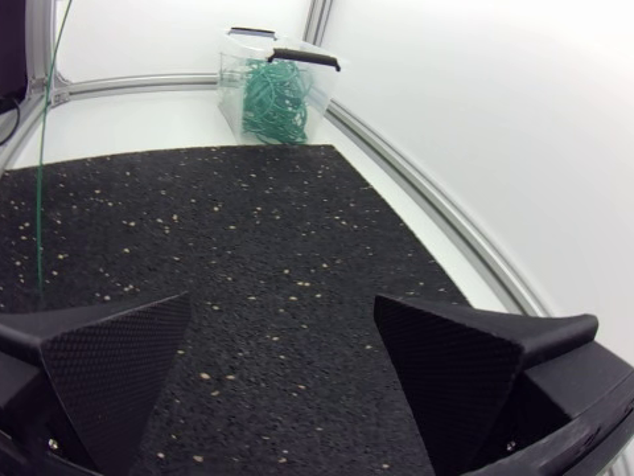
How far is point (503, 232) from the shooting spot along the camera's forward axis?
0.402 metres

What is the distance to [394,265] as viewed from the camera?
0.347 m

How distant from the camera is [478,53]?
0.364 m

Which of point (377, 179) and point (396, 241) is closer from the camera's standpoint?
point (396, 241)

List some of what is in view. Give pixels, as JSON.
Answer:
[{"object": "transparent bin", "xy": [318, 81]}]

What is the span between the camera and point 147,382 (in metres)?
0.068

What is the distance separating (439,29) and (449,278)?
42.5 cm

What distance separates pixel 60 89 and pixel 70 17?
18.7 cm

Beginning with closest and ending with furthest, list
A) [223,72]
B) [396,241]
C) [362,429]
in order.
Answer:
[362,429]
[396,241]
[223,72]

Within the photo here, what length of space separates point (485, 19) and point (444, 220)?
0.346 metres

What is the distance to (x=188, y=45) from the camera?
0.593 m

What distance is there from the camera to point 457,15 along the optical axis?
0.367 metres

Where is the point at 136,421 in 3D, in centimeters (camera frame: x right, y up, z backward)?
(-4.8, -5.2, -6.1)

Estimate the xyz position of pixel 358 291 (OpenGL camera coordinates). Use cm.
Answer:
(4.3, -5.5, -30.3)

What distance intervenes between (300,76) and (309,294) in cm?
34.2

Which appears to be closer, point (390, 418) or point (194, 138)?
point (390, 418)

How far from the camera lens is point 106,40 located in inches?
18.54

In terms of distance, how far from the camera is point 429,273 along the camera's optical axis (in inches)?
13.90
